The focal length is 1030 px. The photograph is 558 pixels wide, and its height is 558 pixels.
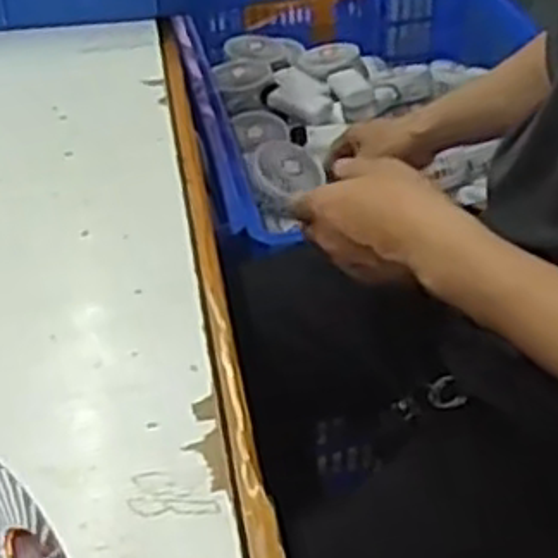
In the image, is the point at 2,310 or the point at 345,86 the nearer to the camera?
the point at 2,310

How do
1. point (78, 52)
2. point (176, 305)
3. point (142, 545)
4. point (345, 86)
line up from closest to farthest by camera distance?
point (142, 545)
point (176, 305)
point (78, 52)
point (345, 86)

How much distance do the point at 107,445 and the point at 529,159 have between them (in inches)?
13.49

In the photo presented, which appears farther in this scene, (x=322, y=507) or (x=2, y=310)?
(x=322, y=507)

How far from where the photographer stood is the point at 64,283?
0.69 metres

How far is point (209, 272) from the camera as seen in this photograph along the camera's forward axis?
72.4cm

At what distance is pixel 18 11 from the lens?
3.162 feet

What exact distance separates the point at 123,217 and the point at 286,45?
0.79 m

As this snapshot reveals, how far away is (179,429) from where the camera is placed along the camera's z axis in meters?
0.58

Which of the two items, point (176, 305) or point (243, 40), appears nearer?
point (176, 305)

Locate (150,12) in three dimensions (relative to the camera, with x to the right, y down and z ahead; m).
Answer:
(-0.123, -0.254, 0.976)

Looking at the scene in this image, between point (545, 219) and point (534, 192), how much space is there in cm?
2.1

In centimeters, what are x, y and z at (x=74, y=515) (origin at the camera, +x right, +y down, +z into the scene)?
(-10.7, 12.4, 53.9)

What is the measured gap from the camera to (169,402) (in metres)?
0.60

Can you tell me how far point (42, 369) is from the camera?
62.5 cm

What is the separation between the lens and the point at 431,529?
1002 millimetres

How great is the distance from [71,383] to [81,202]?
19.0 cm

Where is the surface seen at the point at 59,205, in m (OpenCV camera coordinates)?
(-0.163, -0.054, 0.756)

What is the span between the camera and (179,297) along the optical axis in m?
0.67

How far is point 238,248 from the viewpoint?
1.01m

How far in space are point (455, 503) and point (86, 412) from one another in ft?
1.67

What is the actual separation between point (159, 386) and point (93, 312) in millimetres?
84

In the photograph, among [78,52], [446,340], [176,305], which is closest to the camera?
[176,305]
